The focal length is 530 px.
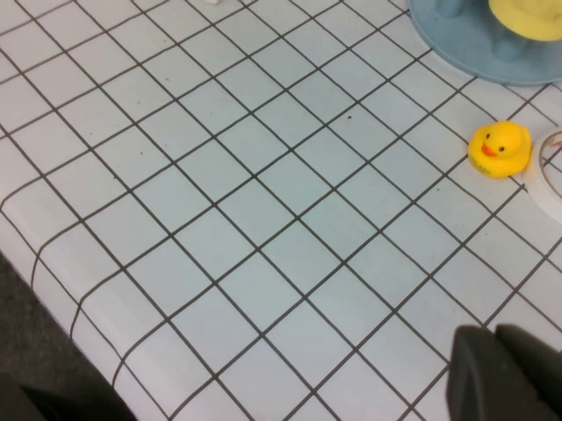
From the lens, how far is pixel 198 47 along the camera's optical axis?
0.478 m

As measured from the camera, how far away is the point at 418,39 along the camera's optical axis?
51.8 cm

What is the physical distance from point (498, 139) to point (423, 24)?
169 millimetres

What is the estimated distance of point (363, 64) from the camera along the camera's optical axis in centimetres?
49.3

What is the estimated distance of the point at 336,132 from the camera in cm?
45.2

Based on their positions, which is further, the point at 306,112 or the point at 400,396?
the point at 306,112

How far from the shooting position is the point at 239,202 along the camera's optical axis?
1.340 feet

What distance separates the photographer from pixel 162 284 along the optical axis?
37.1 cm

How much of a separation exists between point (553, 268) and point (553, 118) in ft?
0.514

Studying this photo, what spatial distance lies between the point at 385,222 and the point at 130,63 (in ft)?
0.837

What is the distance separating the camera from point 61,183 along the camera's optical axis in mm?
400

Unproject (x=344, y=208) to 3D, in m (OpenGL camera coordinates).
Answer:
(0.056, 0.006, -0.416)

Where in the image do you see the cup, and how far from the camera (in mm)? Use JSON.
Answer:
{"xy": [527, 17], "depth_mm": 432}

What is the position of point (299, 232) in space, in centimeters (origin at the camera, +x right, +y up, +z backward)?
(1.9, -1.3, -40.1)

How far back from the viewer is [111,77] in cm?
45.2

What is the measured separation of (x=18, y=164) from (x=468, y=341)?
1.258ft
